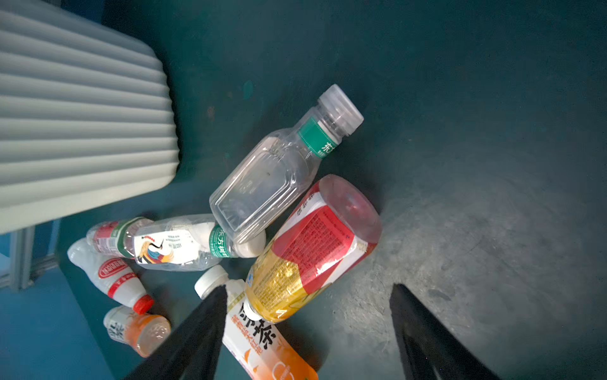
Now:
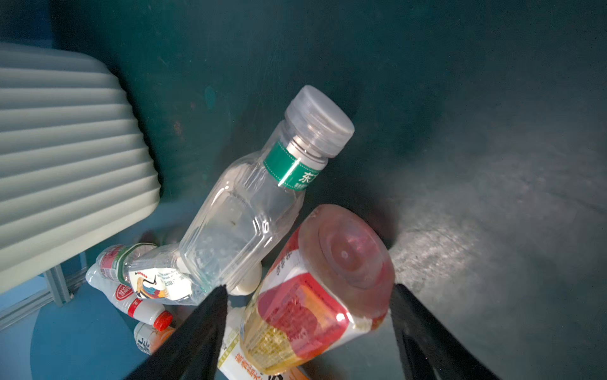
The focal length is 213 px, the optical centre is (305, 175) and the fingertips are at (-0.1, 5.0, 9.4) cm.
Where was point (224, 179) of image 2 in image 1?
[263, 143]
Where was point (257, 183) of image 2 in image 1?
[292, 145]
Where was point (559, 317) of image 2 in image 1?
[491, 265]
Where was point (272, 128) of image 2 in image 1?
[302, 113]
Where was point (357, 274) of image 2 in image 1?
[358, 217]
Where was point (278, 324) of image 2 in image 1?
[292, 257]
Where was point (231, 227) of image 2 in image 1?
[265, 177]
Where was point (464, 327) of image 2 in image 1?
[428, 279]
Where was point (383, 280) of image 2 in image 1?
[374, 227]
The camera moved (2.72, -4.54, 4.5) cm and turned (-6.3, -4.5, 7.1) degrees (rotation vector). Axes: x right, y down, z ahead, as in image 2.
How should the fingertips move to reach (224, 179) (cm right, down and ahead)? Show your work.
In image 1: (263, 143)
Lens distortion: small
Without the rotation = (263, 143) rotated by (6.3, 4.5, -7.1) degrees = (274, 124)
Parallax in y = 124 − 179 = -55 px
Pixels from centre = 124 − 175 = -51 px
Depth = (focal length × move down − pixels from centre × move ahead) / parallax = (213 × (-4.54) − (-51) × 4.5) / (-55) = (-967.02 − (-229.5)) / (-55) = -737.52 / (-55) = 13.4 cm
Right of the camera = (x − centre x) × depth / focal length = (224 − 305) × 13.4 / 213 = -5.1 cm
Down from the camera = (y − centre y) × depth / focal length = (179 − 175) × 13.4 / 213 = 0.3 cm
From the fingertips = (right, down, depth) − fingertips = (-5.1, 0.3, 13.4) − (-0.1, 5.0, 9.4) = (-5.0, -4.7, 4.0) cm
Would closing now pinch that exact spot? no
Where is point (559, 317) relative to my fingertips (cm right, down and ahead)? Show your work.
In image 1: (491, 265)
Lens distortion: small
Without the rotation = (491, 265) rotated by (6.3, 4.5, -7.1) degrees = (524, 219)
Parallax in y = 219 − 317 = -98 px
Pixels from centre = 219 − 175 = 44 px
Depth = (focal length × move down − pixels from centre × move ahead) / parallax = (213 × (-4.54) − 44 × 4.5) / (-98) = (-967.02 − 198) / (-98) = -1165.02 / (-98) = 11.9 cm
Right of the camera ≈ 14.1 cm
Down from the camera ≈ 7.6 cm
From the fingertips = (right, down, depth) − fingertips = (14.1, 7.6, 11.9) − (-0.1, 5.0, 9.4) = (14.2, 2.6, 2.5) cm
Would closing now pinch that exact spot? no
